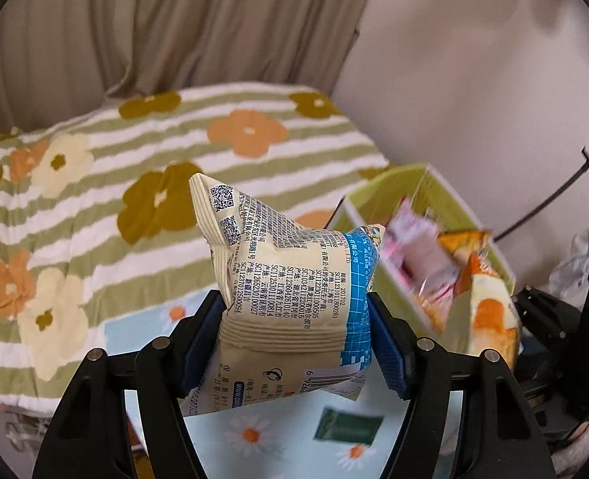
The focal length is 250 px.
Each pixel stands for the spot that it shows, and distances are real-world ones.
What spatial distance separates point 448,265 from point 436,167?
2.578 ft

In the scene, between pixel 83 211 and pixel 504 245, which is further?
pixel 504 245

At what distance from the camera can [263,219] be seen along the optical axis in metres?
0.10

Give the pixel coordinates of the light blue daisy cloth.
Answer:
(254, 447)

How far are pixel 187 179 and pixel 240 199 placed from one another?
0.67 metres

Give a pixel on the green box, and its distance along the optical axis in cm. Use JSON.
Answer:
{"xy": [446, 195], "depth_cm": 43.8}

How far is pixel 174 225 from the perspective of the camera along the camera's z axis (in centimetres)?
59.5

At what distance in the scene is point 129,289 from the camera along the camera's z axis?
1.504ft

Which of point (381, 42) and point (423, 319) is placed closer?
point (423, 319)

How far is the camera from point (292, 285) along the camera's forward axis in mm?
96

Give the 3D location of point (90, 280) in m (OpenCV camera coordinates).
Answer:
(-0.496, 0.104, 0.441)

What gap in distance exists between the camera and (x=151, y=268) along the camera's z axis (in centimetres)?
50.8

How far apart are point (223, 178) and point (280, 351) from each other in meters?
0.70

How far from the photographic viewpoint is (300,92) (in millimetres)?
1134

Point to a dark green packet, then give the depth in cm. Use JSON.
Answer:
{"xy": [348, 425], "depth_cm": 28.6}

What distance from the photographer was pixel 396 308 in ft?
1.01

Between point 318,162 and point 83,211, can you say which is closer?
point 83,211

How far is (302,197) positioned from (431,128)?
0.71 m

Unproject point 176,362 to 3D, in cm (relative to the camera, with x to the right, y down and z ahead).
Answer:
(-3.9, 4.1, 6.7)

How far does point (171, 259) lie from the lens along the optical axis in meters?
0.54

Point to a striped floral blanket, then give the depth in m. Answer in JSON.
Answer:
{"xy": [95, 211], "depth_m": 0.536}
